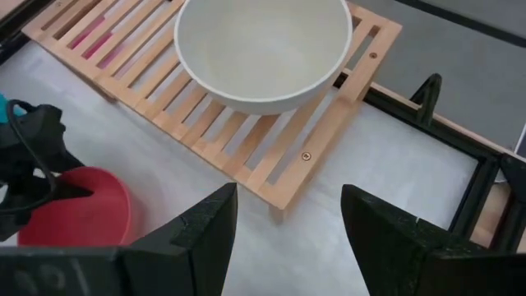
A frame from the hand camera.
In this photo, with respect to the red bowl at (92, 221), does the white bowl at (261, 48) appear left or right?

right

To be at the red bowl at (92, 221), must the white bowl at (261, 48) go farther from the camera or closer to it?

farther

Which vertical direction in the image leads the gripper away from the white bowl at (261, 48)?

down

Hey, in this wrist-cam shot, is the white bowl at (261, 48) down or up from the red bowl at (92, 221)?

up

